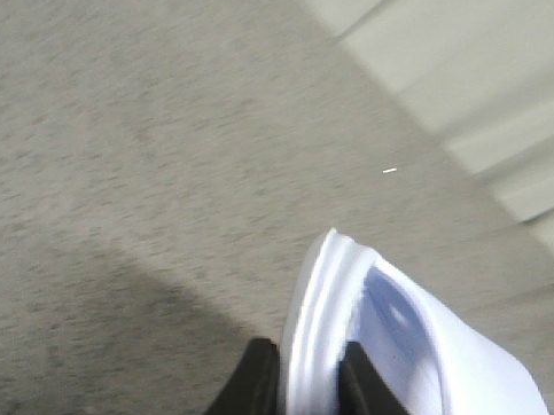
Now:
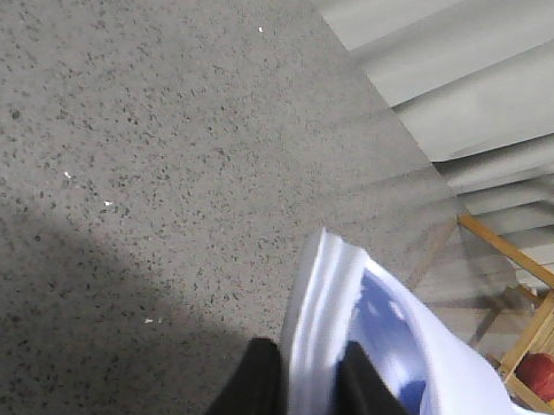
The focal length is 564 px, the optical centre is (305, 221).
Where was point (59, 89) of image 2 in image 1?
[234, 248]
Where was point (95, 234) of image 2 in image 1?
hidden
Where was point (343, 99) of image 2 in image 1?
[472, 220]
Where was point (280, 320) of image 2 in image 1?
out of view
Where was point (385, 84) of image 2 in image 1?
[514, 201]
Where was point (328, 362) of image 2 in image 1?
moved
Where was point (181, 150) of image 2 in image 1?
hidden
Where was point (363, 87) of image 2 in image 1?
[490, 206]
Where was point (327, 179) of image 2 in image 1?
[463, 301]
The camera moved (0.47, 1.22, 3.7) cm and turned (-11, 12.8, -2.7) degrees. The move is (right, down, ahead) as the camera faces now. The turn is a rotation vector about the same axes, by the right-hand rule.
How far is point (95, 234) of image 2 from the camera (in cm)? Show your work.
In image 1: hidden, so can't triangulate
Estimated depth ≈ 26.4 cm
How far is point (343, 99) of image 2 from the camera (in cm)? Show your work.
In image 1: (472, 220)
Lens distortion: small
Without the rotation = (472, 220) rotated by (11, -12.8, 2.7) degrees = (345, 117)
Shift in y = 117 - 99 = 18 px
Pixels from centre = 117 - 221 = -104 px
Depth = (focal length · move down - pixels from centre · move ahead) / shift = (564 · 1.22 - (-104) · 3.7) / 18 = (688.08 - (-384.8)) / 18 = 1072.88 / 18 = 59.6 cm
